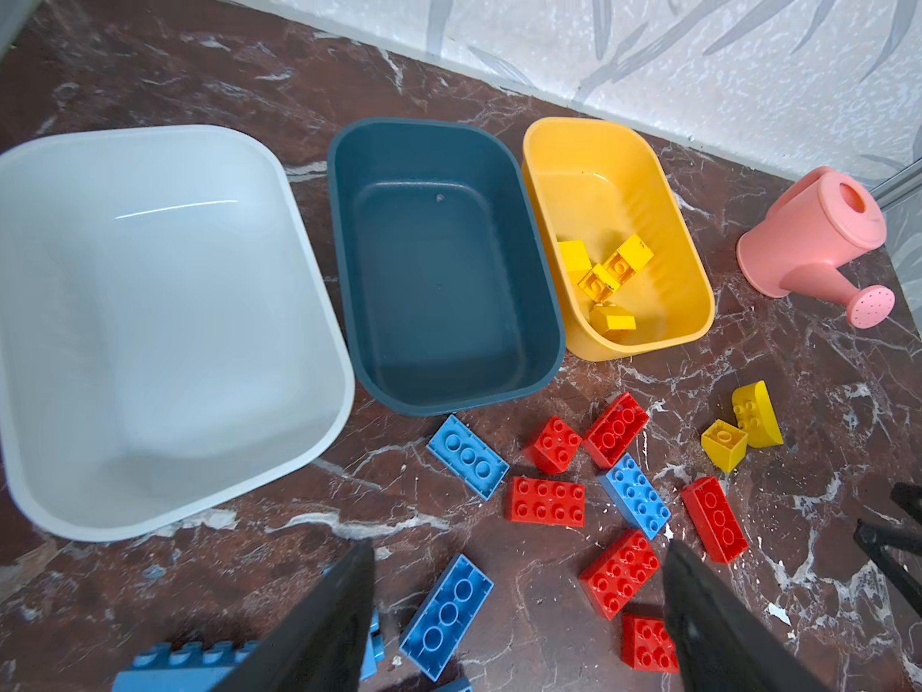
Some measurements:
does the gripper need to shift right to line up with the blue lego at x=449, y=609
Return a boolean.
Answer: False
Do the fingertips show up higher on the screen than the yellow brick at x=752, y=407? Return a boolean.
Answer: False
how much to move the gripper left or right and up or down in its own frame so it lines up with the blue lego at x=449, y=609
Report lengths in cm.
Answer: Left by 4.6 cm, then down by 18.9 cm
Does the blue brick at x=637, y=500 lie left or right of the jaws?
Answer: Right
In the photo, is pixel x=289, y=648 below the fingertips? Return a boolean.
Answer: True
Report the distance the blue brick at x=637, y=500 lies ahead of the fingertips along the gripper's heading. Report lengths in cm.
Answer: 18.5 cm
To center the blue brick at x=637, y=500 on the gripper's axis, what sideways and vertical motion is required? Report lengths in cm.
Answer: Right by 10.9 cm, then down by 18.0 cm
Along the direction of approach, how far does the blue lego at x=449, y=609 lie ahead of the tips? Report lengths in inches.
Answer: 4.1 in
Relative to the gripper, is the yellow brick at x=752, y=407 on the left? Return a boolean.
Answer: False
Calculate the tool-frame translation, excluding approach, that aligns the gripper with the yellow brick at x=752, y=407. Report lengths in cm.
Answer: Right by 25.3 cm, then down by 15.1 cm
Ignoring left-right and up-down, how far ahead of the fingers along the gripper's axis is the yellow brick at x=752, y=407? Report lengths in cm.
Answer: 27.3 cm
